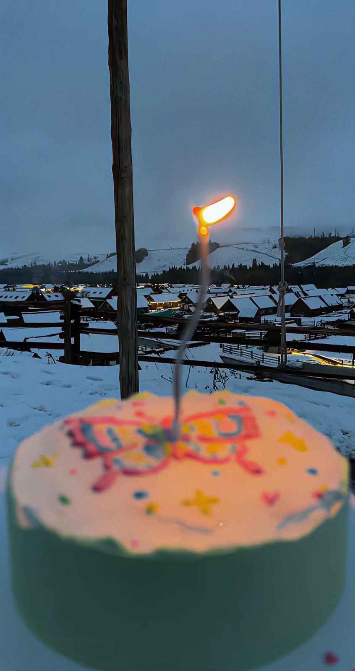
### What size is the lit candle seen at (189, 331) along its longest edge?
[A] 2.6cm [B] 11.8cm [C] 5.5cm [D] 25.0cm
[B] 11.8cm

### What's the depth to the white cake top seen at (182, 477)?
[A] 30.3cm [B] 14.5cm [C] 21.0cm
[C] 21.0cm

### Work out how long the white cake top seen at (182, 477) is.
[A] 4.2cm [B] 2.2cm [C] 8.0cm [D] 15.5cm
[D] 15.5cm

### What depth would a depth sensor at the camera report for the lit candle seen at (189, 331)?
[A] 23.3cm [B] 37.6cm [C] 98.3cm [D] 60.8cm
[A] 23.3cm

